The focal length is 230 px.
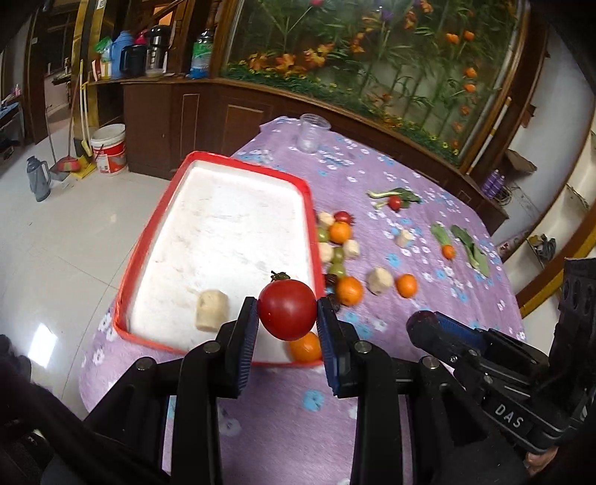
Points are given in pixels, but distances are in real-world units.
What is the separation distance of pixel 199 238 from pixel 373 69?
4.630 ft

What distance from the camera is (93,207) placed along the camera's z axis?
3.699 ft

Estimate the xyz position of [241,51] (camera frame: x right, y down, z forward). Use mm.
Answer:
(-274, -1171, 1010)

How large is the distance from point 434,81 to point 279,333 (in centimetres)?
165.3

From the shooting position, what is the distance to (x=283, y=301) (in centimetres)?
10.9

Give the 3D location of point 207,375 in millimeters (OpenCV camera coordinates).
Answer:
(-26, 43, 64)

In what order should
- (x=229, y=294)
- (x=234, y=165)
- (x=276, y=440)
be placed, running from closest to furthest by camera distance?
(x=276, y=440) < (x=229, y=294) < (x=234, y=165)

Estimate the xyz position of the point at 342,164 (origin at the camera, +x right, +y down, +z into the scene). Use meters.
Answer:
(0.145, -0.205, 0.556)

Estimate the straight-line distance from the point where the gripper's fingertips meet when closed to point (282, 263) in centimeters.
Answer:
16.0

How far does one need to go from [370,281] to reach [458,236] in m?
0.422

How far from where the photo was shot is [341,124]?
1.209 meters

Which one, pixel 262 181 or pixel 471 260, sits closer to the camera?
pixel 262 181

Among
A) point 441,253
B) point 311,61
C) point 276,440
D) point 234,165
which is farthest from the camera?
point 311,61

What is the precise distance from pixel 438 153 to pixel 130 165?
7.354 ft

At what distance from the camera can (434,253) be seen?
0.412m

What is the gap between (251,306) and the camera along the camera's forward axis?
0.109m

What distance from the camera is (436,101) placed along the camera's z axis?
40.94 inches

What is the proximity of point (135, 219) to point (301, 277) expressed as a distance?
51.79 inches

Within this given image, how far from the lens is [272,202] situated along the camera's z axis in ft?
1.171

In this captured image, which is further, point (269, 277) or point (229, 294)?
point (269, 277)

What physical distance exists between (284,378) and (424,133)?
1617 millimetres

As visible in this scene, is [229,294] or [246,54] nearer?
[229,294]

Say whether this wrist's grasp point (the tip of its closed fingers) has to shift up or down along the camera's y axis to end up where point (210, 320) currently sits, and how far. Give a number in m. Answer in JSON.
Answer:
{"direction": "down", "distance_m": 0.033}

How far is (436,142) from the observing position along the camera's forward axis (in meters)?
1.205

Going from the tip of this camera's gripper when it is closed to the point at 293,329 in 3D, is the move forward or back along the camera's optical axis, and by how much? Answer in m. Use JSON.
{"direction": "back", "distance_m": 0.023}

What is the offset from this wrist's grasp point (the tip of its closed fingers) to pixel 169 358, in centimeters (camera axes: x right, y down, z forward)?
(-10.8, 7.1, 4.4)

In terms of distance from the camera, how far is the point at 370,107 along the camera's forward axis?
1.165 m
